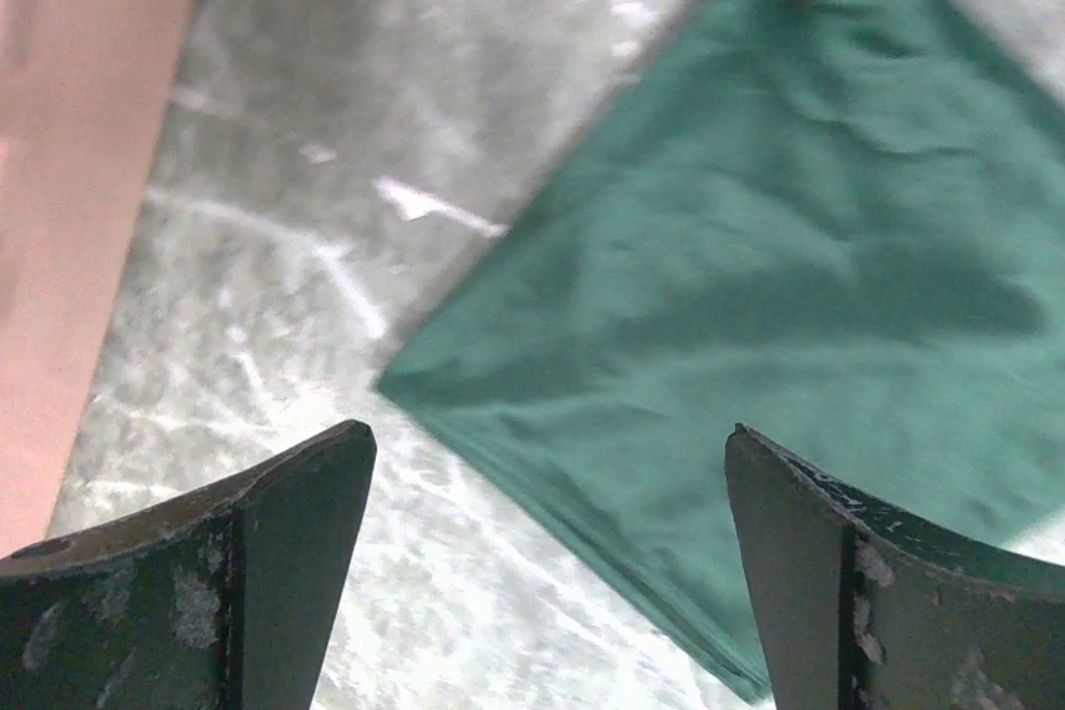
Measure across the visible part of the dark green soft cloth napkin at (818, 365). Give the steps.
Real span ≈ 25.6 cm
Endpoints: (621, 592), (1050, 100)
Span in pixels = √((1050 − 621)² + (592 − 100)²) = 653 px
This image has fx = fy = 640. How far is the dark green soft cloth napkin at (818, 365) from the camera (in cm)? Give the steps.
Depth = focal length × real span / span in pixels = 640 × 25.6 / 653 = 25.1 cm
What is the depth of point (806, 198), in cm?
24.1
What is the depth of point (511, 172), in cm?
24.0
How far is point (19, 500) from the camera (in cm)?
23.3
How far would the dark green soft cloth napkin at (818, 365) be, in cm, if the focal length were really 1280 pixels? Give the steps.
Depth = focal length × real span / span in pixels = 1280 × 25.6 / 653 = 50.2 cm
